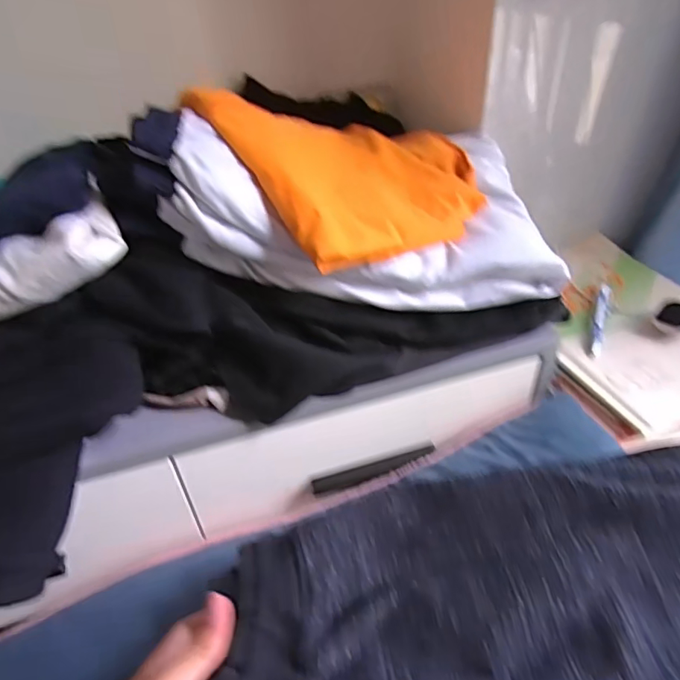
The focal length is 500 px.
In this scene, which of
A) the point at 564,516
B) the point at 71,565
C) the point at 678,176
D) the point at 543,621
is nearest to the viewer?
the point at 543,621

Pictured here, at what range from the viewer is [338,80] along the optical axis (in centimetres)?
77.6

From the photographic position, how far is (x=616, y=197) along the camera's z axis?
70.8 cm

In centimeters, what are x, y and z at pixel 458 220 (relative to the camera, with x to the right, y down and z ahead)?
(11.9, -12.1, 50.8)

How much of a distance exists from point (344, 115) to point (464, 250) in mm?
346

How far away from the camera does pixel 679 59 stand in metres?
0.613

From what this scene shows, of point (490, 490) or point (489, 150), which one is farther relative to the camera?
point (489, 150)

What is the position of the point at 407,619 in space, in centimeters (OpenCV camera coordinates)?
(4.7, 19.5, 35.2)

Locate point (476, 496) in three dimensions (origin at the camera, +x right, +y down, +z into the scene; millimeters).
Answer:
(109, 125, 402)

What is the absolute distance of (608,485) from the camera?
0.379 meters

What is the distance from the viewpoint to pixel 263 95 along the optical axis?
0.703 meters

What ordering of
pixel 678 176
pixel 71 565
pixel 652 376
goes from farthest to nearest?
pixel 678 176
pixel 652 376
pixel 71 565

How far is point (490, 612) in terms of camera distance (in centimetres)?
34.9

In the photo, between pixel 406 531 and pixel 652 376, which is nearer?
pixel 406 531

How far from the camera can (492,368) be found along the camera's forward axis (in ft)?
1.769

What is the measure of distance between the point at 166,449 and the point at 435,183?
37.0 centimetres

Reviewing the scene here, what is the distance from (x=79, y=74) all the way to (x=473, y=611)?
33.84 inches

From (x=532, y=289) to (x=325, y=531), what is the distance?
30.7cm

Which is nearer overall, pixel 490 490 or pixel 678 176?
pixel 490 490

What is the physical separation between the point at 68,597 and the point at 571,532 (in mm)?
446

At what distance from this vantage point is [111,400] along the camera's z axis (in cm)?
39.6

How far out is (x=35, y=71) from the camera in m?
0.706
